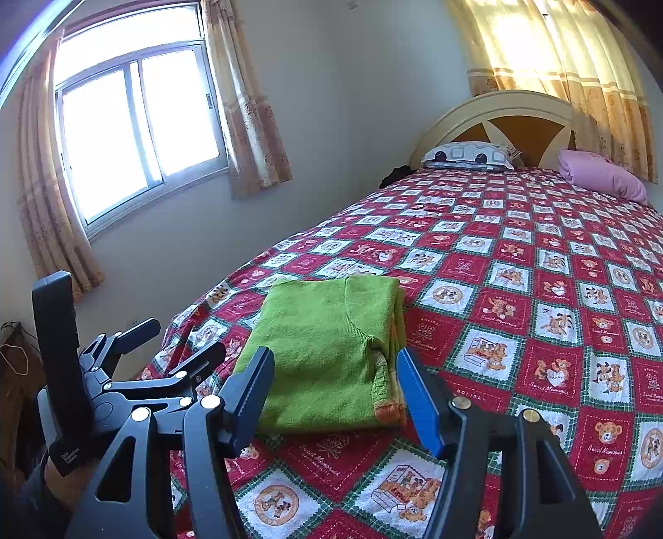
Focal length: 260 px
Seen from the camera, pixel (409, 211) lies at a depth of 78.2cm.
The straight-line distance between pixel (216, 404) and pixel (379, 287) is 31.4cm.
As for pixel (342, 178) and pixel (379, 287), the farther away is pixel (342, 178).
Pixel (409, 211) lies at a distance from pixel (228, 342) of about 66.2cm.
The z-distance from the camera to pixel (423, 468) is 17.7cm.
By my estimate, pixel (216, 404) is 7.6cm from the camera.
The distance of pixel (342, 178) from pixel (348, 300) is about 185.0cm.
